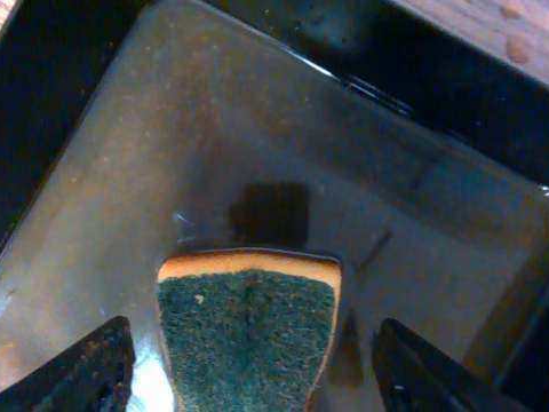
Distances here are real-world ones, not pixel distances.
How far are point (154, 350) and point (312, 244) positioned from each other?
0.067 metres

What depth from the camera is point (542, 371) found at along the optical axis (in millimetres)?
124

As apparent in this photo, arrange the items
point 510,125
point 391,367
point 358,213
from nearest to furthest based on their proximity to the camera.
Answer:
point 391,367, point 510,125, point 358,213

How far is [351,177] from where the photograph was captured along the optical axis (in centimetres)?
13.2

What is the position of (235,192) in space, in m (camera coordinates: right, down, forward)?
(-0.014, -0.005, 0.131)

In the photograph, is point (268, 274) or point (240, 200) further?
point (240, 200)

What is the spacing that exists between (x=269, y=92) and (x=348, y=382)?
10.6 centimetres

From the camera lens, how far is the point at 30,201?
126 millimetres

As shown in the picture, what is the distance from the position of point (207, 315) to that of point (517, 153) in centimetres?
10.9

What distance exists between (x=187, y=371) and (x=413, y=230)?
0.087 m

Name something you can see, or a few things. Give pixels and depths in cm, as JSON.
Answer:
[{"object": "brownish liquid", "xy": [228, 149], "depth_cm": 13.1}, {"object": "upright green-and-yellow scouring sponge", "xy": [248, 300], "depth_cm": 9.9}, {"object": "small rectangular black tray", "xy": [10, 172], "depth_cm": 11.1}]

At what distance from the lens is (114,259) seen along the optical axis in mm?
129

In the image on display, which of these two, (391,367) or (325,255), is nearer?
(391,367)

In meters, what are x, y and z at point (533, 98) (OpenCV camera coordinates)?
(0.066, -0.027, 0.098)

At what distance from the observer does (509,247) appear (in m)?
0.133

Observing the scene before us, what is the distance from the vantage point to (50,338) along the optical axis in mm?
128

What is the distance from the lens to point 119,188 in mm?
129

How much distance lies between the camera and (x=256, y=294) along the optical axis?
9.9cm
